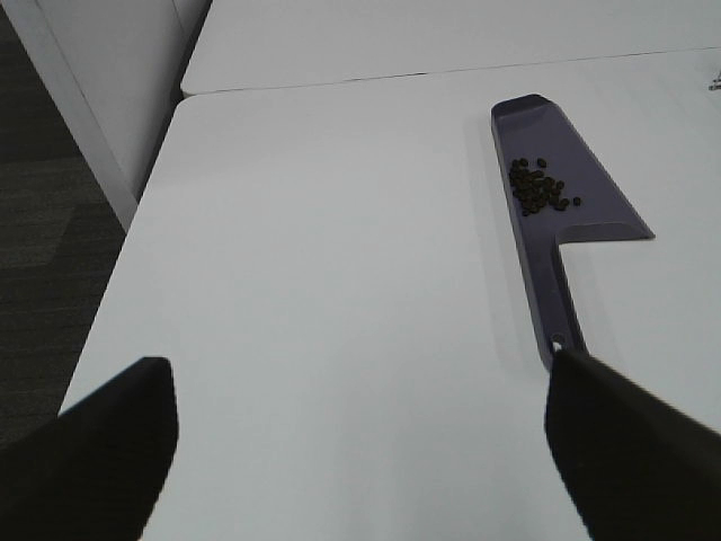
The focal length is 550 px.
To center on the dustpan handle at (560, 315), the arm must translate right.
